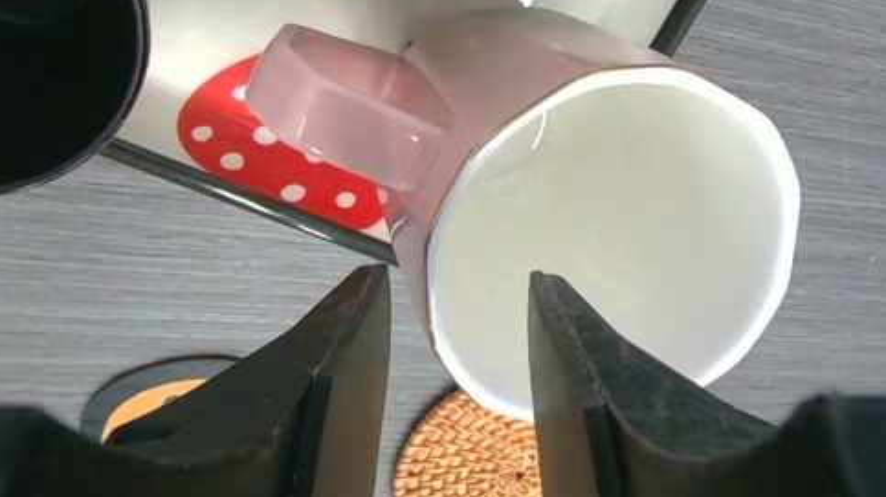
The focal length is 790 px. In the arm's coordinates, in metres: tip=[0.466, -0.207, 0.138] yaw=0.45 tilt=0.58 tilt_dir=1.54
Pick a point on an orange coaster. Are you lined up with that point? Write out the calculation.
Orange coaster: at (466, 474)
Going straight down, the gripper lands at: (452, 284)
Offset right in the image ≈ 0.039 m
Offset up in the image ≈ -0.153 m
Image right, in the arm's axes = (cos(yaw), sin(yaw)) = (cos(0.45), sin(0.45)) = (0.900, 0.435)
Image up, in the arm's axes = (-sin(yaw), cos(yaw)) = (-0.435, 0.900)
Move = offset right × image right + offset up × image up = 0.039 × (0.900, 0.435) + (-0.153) × (-0.435, 0.900) = (0.102, -0.121) m
Target = tip + move = (0.466, -0.207) + (0.102, -0.121) = (0.568, -0.328) m
Distance to move = √(0.102² + (-0.121)²) = 0.158 m
Lined up (within 0.02 m)? 0.158 ≥ 0.02, so no
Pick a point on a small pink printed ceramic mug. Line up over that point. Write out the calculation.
Small pink printed ceramic mug: at (650, 147)
Going straight down, the gripper lands at: (452, 284)
Offset right in the image ≈ 0.050 m
Offset up in the image ≈ 0.017 m
Image right, in the arm's axes = (cos(yaw), sin(yaw)) = (cos(0.45), sin(0.45)) = (0.900, 0.435)
Image up, in the arm's axes = (-sin(yaw), cos(yaw)) = (-0.435, 0.900)
Move = offset right × image right + offset up × image up = 0.050 × (0.900, 0.435) + 0.017 × (-0.435, 0.900) = (0.038, 0.037) m
Target = tip + move = (0.466, -0.207) + (0.038, 0.037) = (0.504, -0.170) m
Distance to move = √(0.038² + 0.037²) = 0.053 m
Lined up to begin with (within 0.02 m)? 0.053 ≥ 0.02, so no
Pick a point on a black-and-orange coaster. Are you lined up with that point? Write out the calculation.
Black-and-orange coaster: at (158, 382)
Going straight down, the gripper lands at: (452, 284)
Offset right in the image ≈ -0.071 m
Offset up in the image ≈ -0.089 m
Image right, in the arm's axes = (cos(yaw), sin(yaw)) = (cos(0.45), sin(0.45)) = (0.900, 0.435)
Image up, in the arm's axes = (-sin(yaw), cos(yaw)) = (-0.435, 0.900)
Move = offset right × image right + offset up × image up = -0.071 × (0.900, 0.435) + (-0.089) × (-0.435, 0.900) = (-0.025, -0.111) m
Target = tip + move = (0.466, -0.207) + (-0.025, -0.111) = (0.441, -0.318) m
Distance to move = √((-0.025)² + (-0.111)²) = 0.114 m
Lined up (within 0.02 m)? 0.114 ≥ 0.02, so no
